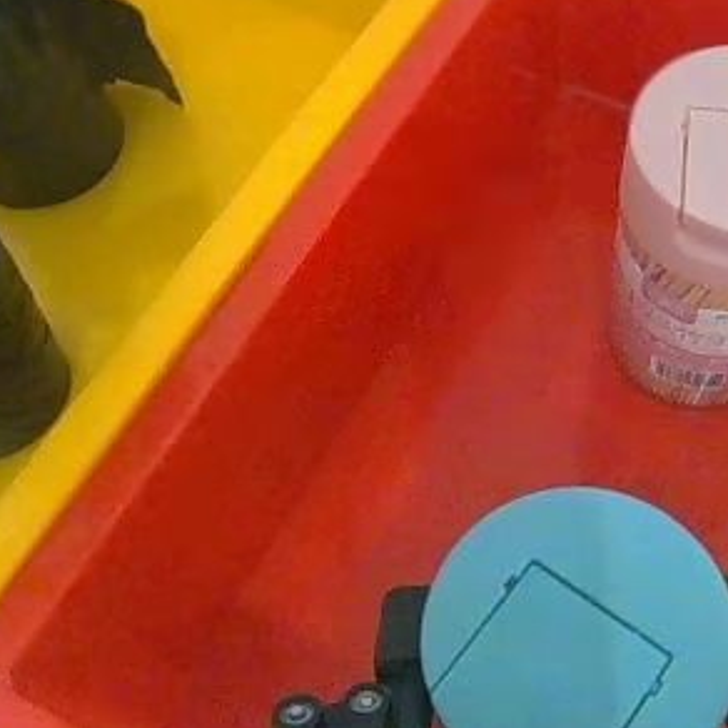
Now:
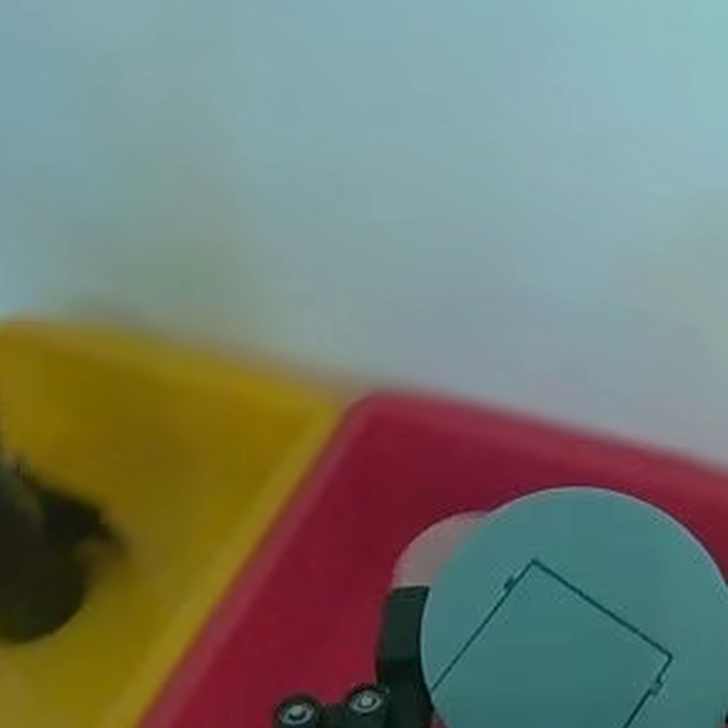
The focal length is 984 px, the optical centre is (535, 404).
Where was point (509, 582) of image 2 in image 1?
moved
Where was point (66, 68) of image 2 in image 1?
out of view
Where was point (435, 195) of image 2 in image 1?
out of view
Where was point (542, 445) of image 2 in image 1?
out of view
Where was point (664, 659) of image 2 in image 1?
moved
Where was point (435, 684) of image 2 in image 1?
on the gripper
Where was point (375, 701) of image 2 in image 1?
on the gripper
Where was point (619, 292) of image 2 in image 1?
out of view
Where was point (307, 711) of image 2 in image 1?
on the gripper
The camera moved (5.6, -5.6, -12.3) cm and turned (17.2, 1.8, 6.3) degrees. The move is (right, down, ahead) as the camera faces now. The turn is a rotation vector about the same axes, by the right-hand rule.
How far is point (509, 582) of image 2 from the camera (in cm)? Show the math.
In image 1: it moved, so can't triangulate
Depth by eye ≈ 15.5 cm
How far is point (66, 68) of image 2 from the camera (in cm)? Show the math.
In image 1: out of view, so can't triangulate
Depth by eye ≈ 36.1 cm
